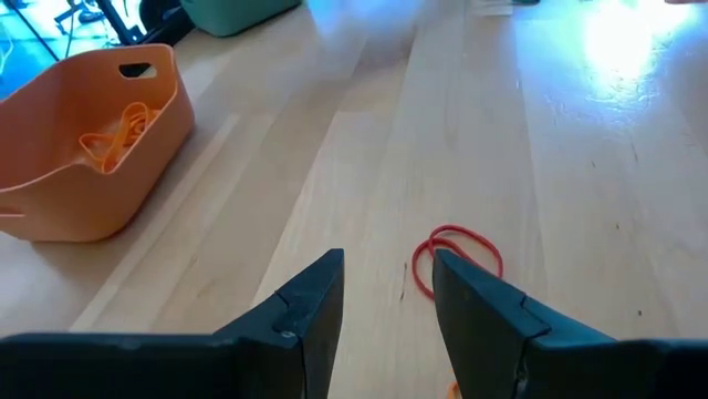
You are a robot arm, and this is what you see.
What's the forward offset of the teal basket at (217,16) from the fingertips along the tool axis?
340 mm

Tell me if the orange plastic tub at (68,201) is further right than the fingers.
No

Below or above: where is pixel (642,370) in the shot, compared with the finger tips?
Below

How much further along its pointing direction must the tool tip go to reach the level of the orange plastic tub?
81 mm

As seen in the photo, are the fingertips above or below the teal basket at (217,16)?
Below

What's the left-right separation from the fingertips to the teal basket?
Left 165 mm

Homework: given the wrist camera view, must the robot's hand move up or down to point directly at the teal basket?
Up

